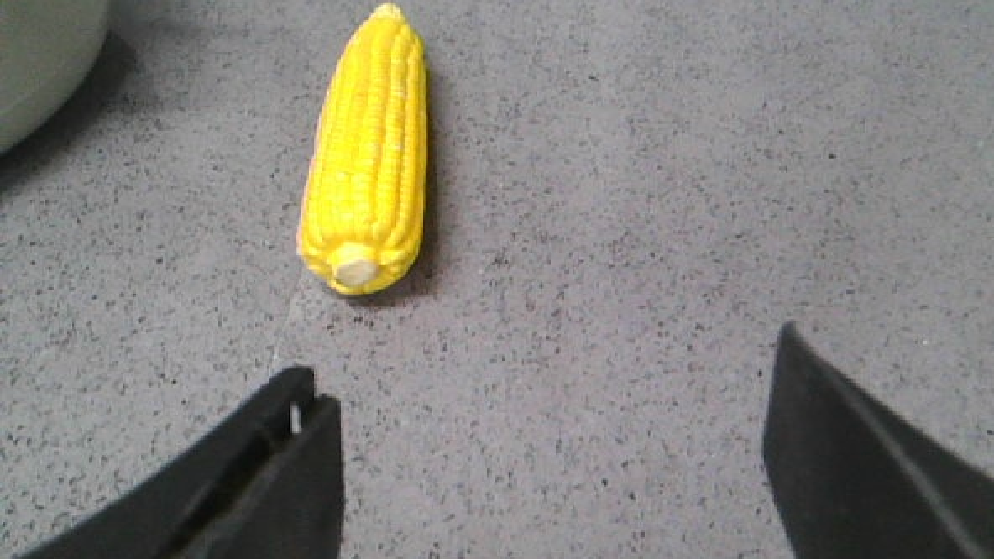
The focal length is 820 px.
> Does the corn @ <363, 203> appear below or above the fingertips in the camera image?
In the camera image, the corn @ <363, 203> is above the fingertips.
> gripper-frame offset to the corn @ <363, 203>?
Shift 0.069 meters to the left, 0.043 meters down and 0.195 meters forward.
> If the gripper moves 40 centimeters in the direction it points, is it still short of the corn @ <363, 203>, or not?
nope
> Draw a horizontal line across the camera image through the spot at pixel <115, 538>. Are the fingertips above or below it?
The fingertips appear above the spot at pixel <115, 538> in the camera image.
